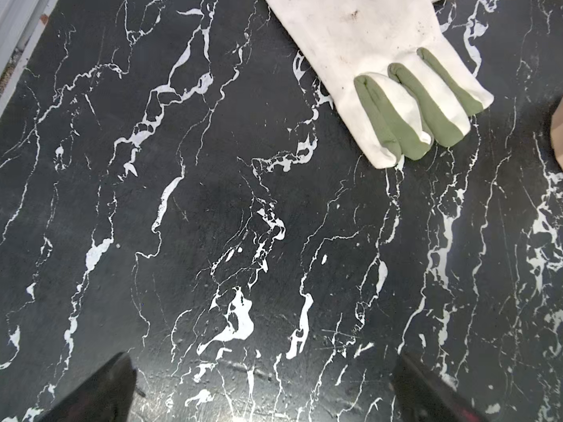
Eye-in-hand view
Only counting the approach direction, the glove at 389,67 is forward of the fingertip plane by 222mm.
The lateral offset of the glove at 389,67 from the gripper fingertips is 115mm right.
